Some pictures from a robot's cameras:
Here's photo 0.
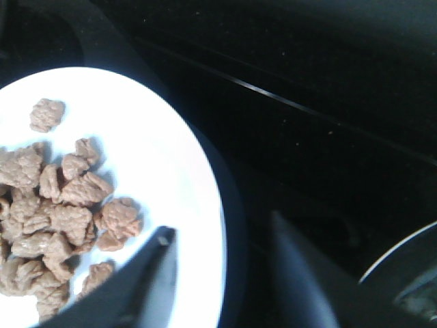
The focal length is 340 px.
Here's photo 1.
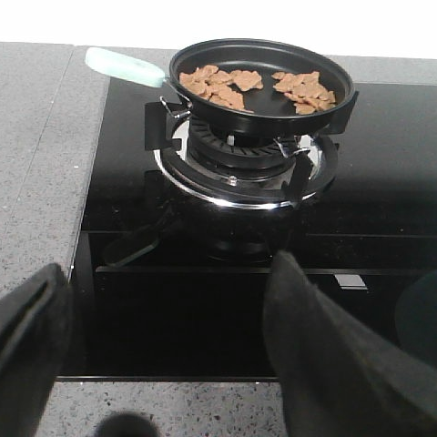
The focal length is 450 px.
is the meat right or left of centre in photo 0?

Left.

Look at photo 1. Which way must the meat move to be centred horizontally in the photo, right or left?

Left.

